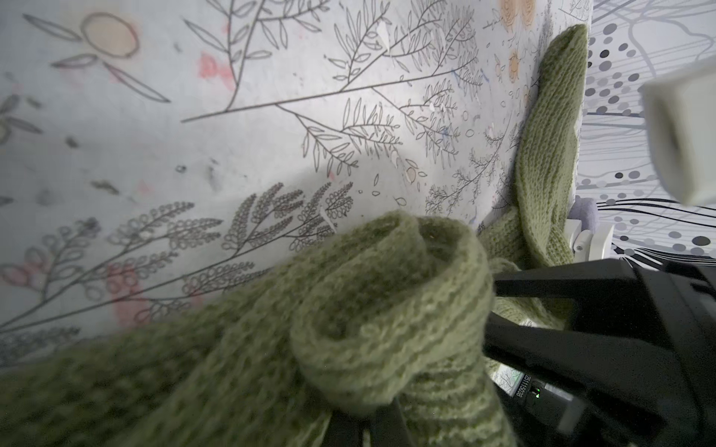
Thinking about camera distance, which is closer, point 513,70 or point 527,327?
point 527,327

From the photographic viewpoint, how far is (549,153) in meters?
0.220

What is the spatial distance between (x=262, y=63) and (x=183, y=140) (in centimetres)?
3.1

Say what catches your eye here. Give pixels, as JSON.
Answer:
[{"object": "scarf", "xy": [387, 317]}]

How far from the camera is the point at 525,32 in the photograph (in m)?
0.205

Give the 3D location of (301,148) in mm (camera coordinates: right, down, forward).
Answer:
(-21, -24, 86)

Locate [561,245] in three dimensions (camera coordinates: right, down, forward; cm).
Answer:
(20.1, 2.0, 25.5)

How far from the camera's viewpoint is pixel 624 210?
1.448 ft

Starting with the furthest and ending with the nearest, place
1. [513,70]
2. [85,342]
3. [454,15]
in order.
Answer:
[513,70]
[454,15]
[85,342]

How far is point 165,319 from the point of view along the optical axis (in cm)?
6.6

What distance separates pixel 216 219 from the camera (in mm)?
71

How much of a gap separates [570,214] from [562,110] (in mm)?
206

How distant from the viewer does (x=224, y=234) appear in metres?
0.073

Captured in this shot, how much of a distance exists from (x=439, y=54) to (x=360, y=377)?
14.2cm

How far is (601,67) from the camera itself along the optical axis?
0.417 meters

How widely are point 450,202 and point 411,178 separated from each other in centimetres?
4.2

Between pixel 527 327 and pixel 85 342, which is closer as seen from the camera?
pixel 85 342

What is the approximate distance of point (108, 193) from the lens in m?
0.056
